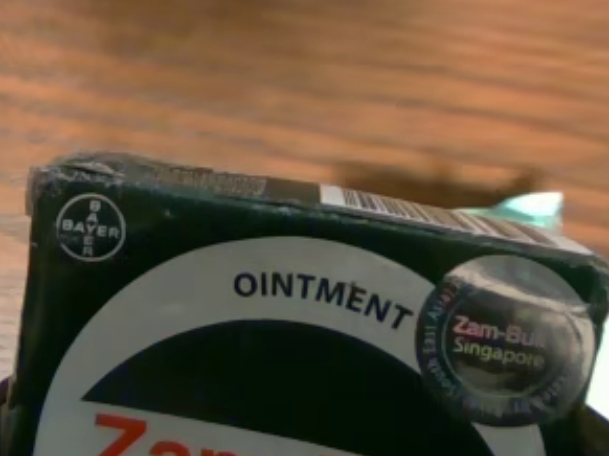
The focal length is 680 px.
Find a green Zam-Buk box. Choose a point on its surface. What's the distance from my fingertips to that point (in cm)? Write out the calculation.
Where the fingertips would meet: at (258, 415), depth ≈ 9.5 cm
Green Zam-Buk box: at (306, 358), depth ≈ 7.2 cm
Ahead = object depth - fingertip depth = 7.2 - 9.5 = -2.3 cm
Right of the fingertips ≈ 0.5 cm
Down from the fingertips ≈ -1.4 cm
Straight-line distance = √(ahead² + right² + down²) = √((-2.3)² + 0.5² + (-1.4)²) = 2.7 cm
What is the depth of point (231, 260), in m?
0.072
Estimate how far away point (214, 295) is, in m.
0.072
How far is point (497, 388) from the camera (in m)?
0.072
